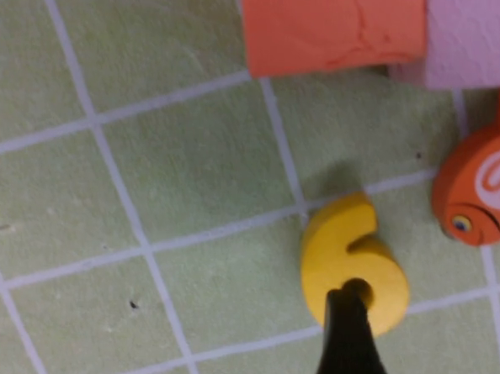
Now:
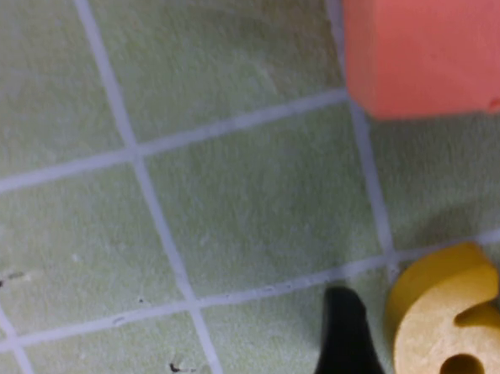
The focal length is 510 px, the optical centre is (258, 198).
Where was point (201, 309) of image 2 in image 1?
[154, 253]
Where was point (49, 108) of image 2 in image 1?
[27, 87]
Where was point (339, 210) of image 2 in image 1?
[259, 167]
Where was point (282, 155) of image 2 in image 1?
[211, 122]
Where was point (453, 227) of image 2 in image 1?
[349, 179]
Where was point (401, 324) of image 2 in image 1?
[305, 256]
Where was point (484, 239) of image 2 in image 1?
[372, 190]
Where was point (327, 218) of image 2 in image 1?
[249, 174]
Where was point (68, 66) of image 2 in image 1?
[41, 54]
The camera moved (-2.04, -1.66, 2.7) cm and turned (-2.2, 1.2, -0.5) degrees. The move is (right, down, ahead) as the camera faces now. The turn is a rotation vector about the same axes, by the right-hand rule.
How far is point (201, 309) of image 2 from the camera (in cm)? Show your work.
Match in image 1: (154, 253)
Lens distortion: small
Without the rotation = (154, 253) rotated by (2.2, -1.2, 0.5) degrees = (143, 233)
Parallax in y = 233 - 309 = -76 px
Pixels from centre = 233 - 198 = 35 px
Depth = (focal length × move down - pixels from centre × move ahead) / parallax = (510 × (-1.66) - 35 × 2.7) / (-76) = (-846.6 - 94.5) / (-76) = -941.1 / (-76) = 12.4 cm
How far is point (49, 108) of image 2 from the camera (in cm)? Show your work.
Match in image 1: (27, 87)
Lens distortion: small
Without the rotation = (27, 87) rotated by (2.2, -1.2, 0.5) degrees = (13, 63)
Parallax in y = 63 - 108 = -45 px
Pixels from centre = 63 - 198 = -135 px
Depth = (focal length × move down - pixels from centre × move ahead) / parallax = (510 × (-1.66) - (-135) × 2.7) / (-45) = (-846.6 - (-364.5)) / (-45) = -482.1 / (-45) = 10.7 cm
